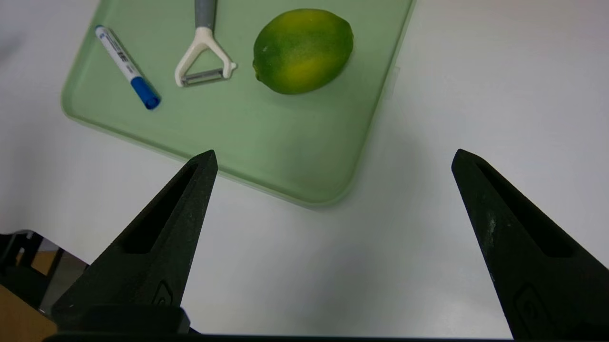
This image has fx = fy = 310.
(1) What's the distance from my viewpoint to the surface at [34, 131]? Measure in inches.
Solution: 15.6in or so.
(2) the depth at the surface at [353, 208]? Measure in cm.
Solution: About 25.9cm.
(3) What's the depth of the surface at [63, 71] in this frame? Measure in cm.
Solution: Somewhere near 40.1cm.
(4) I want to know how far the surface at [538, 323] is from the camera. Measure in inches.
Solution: About 2.8in from the camera.
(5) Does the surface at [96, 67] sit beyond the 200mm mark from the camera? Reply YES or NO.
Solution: YES
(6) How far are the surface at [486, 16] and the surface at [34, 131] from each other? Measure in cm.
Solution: I get 52.8cm.
